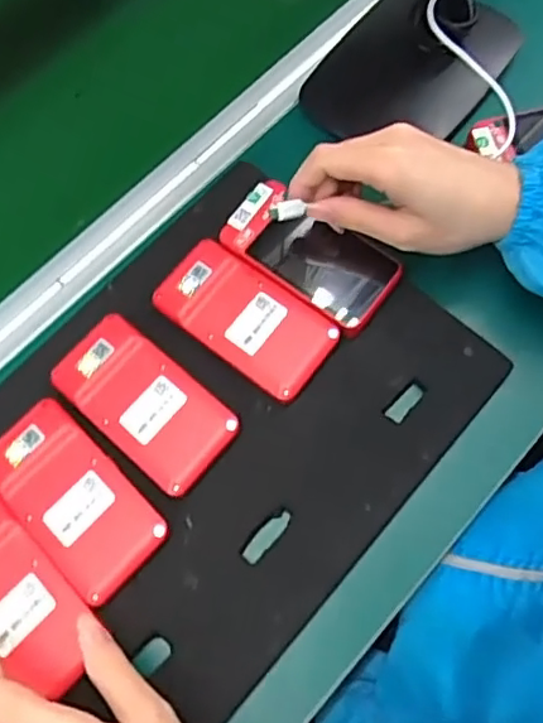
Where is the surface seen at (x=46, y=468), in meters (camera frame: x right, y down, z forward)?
(-0.140, 0.065, 0.446)

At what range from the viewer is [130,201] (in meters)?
0.53

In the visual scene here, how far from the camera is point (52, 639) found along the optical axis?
0.42 m

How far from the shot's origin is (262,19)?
85.8 centimetres

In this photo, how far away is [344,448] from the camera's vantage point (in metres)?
0.46

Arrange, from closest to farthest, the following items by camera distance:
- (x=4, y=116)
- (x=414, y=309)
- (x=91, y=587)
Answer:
1. (x=91, y=587)
2. (x=414, y=309)
3. (x=4, y=116)

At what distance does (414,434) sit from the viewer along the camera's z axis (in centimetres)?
45.7

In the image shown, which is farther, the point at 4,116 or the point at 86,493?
the point at 4,116

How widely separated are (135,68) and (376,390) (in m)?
0.65

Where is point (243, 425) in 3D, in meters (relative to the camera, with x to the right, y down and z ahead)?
(-0.018, 0.040, 0.459)

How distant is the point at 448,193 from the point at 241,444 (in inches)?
8.01

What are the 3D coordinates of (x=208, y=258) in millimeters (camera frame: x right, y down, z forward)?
(-43, -73, 483)

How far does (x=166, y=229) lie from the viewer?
0.52 m

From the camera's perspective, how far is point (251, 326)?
46.7 centimetres

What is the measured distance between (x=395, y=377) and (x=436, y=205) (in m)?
0.12

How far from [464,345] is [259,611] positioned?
8.37 inches

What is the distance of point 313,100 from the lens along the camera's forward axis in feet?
1.86

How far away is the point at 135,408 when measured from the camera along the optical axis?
455mm

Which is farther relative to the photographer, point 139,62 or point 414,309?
point 139,62

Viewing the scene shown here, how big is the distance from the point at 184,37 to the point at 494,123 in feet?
1.69

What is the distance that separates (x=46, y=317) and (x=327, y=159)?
0.24 m

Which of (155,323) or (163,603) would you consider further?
(155,323)

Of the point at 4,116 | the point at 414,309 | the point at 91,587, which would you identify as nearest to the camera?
the point at 91,587
